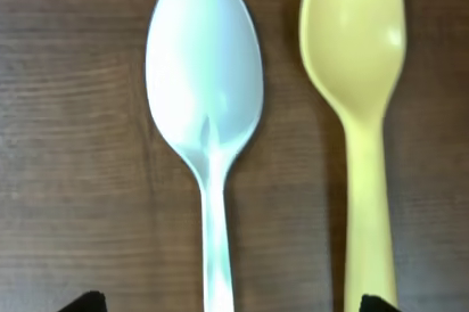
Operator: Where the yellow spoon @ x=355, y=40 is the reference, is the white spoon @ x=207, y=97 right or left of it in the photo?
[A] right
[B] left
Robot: B
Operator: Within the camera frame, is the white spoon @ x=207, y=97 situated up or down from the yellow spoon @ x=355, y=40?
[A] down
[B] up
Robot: A
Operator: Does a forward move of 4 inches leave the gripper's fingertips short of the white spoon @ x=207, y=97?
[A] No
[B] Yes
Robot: A
